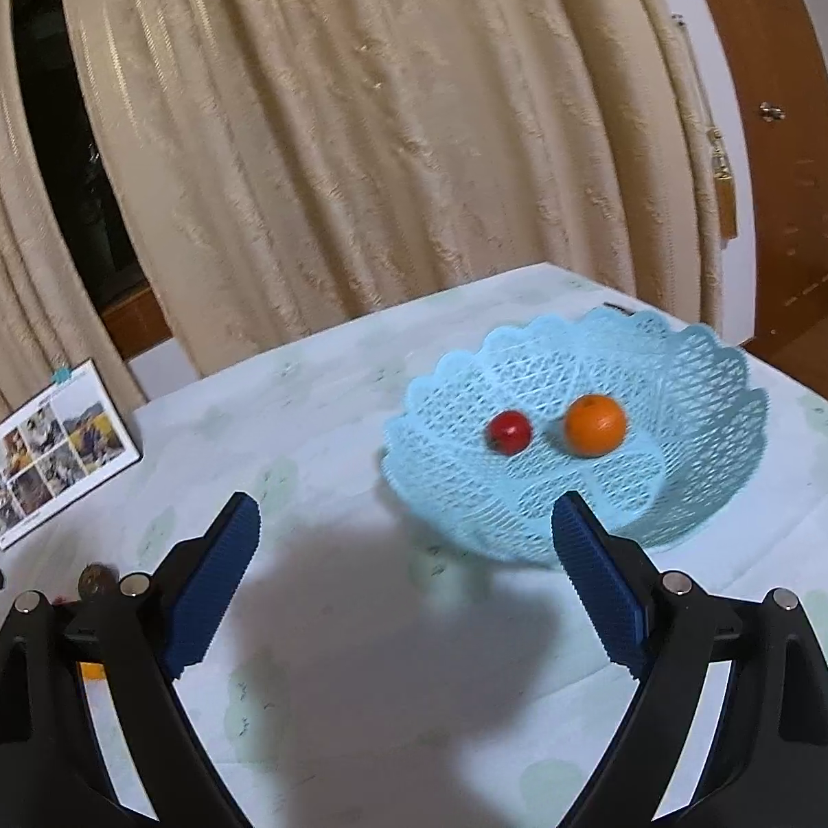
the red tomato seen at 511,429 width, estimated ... 1.1 inches
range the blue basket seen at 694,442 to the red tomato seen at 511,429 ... 4.6 inches
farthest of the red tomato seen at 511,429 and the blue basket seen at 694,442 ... the red tomato
